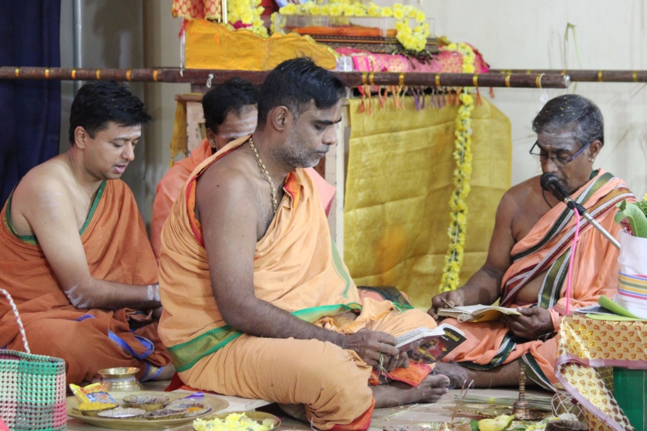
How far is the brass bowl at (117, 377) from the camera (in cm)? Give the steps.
Endpoints: (97, 372), (139, 370)
Actual size ≈ 18.8 cm
Size in pixels = √((139 - 97)² + (372 - 370)²) = 42 px
Focal length ≈ 870 px
Distance = focal length · actual size / size in pixels = 870 · 18.8 / 42 = 389.4 cm
